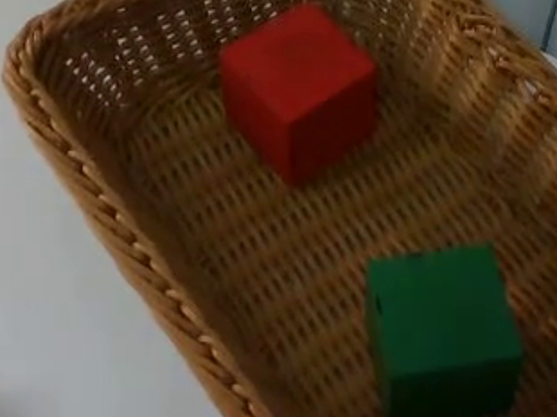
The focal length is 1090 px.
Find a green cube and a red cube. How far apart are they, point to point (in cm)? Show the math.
Green cube: pixel (439, 320), depth: about 39.8 cm
Red cube: pixel (300, 87), depth: about 45.5 cm
Offset across the image: about 10.7 cm
Depth offset = 45.5 - 39.8 = 5.7 cm
Total distance = sqrt(offset across the image^2 + depth offset^2) = sqrt(10.7^2 + 5.7^2) = 12.1 cm
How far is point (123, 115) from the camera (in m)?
0.499
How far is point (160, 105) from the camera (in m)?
0.508
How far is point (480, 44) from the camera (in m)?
0.480
